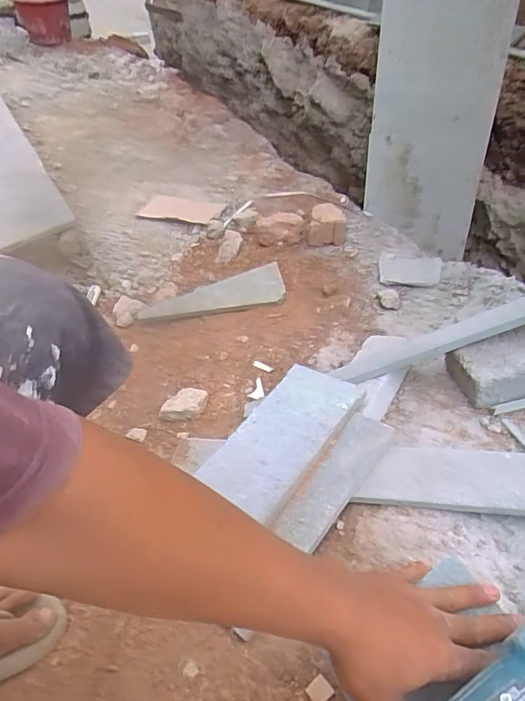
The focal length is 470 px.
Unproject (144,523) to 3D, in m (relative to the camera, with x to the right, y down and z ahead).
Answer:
(-0.061, 0.090, 0.247)

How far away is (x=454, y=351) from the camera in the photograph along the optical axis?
674 mm

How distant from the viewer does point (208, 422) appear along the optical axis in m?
0.754

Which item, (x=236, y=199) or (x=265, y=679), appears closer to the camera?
(x=265, y=679)

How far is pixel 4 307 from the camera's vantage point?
321mm

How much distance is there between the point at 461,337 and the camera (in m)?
0.656

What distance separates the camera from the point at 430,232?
5.595 feet

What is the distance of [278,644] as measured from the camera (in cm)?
46.8

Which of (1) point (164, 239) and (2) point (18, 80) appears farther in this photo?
(2) point (18, 80)

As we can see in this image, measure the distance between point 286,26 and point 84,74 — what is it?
0.972 metres

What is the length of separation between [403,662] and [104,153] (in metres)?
1.659

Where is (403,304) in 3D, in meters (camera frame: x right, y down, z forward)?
(0.272, -0.089, 0.902)

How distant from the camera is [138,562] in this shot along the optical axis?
0.246m

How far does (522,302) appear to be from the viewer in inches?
25.46

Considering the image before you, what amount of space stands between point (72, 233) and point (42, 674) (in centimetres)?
75.3

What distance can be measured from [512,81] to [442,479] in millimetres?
1417

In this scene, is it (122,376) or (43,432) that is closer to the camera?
(43,432)

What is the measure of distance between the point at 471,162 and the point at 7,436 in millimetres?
1616

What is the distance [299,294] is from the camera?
0.976 m

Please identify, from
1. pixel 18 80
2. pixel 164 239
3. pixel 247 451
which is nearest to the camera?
pixel 247 451

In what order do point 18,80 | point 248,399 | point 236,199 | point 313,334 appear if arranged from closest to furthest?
point 248,399, point 313,334, point 236,199, point 18,80

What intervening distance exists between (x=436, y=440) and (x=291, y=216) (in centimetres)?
67.0

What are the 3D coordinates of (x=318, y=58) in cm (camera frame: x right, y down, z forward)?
(24.5, -125.8, 203.8)
